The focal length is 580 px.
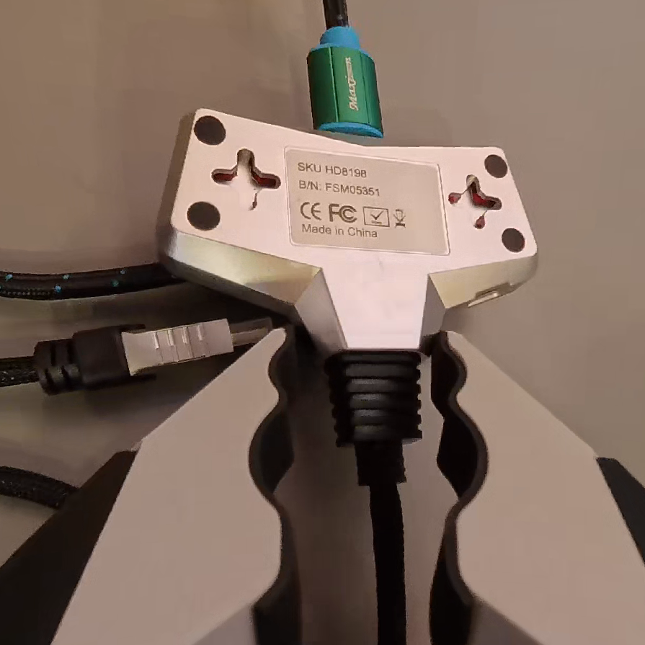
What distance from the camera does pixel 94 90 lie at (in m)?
0.195

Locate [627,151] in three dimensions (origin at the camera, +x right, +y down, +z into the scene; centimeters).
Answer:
(11.7, -6.2, 22.1)

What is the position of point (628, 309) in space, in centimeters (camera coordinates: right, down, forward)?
(10.7, -0.2, 19.5)

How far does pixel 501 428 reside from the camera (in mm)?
95

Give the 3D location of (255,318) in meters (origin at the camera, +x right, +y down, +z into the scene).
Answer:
(-0.018, 0.001, 0.174)

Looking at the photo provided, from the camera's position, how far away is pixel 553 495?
80 mm

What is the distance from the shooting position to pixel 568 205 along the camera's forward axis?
207mm

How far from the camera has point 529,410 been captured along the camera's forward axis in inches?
3.93

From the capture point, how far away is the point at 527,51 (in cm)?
23.0

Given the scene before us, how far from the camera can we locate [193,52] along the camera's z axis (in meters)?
0.206

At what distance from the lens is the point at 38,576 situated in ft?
0.236

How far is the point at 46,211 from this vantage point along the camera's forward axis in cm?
17.7
